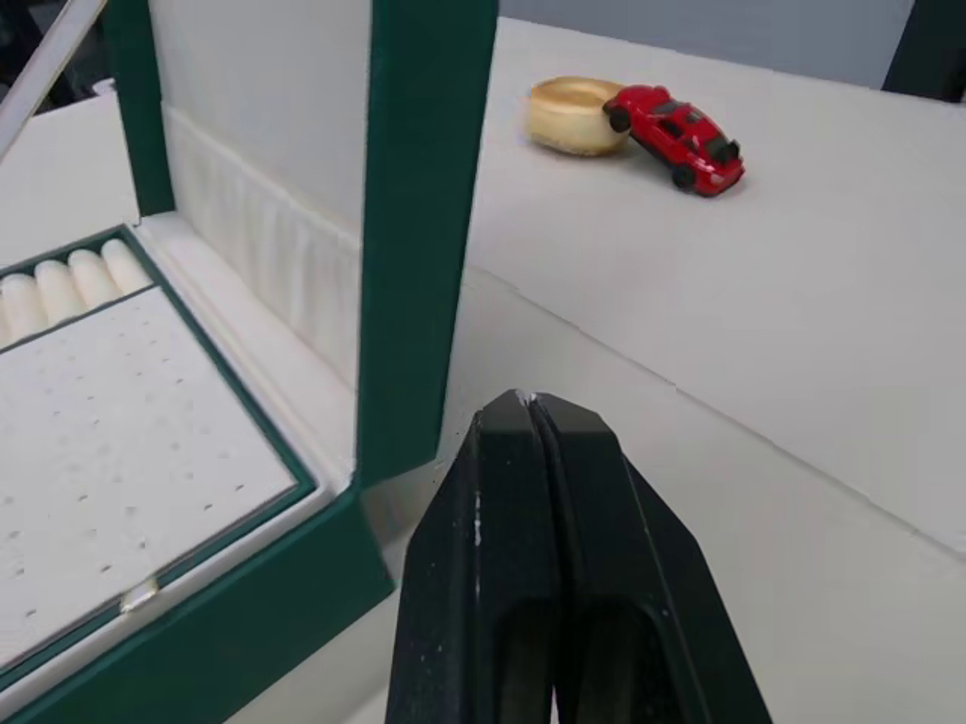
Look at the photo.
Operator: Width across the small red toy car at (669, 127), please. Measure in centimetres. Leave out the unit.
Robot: 3.8
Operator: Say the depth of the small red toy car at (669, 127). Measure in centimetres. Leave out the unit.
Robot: 37.6
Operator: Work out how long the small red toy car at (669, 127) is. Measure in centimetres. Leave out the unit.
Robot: 9.7
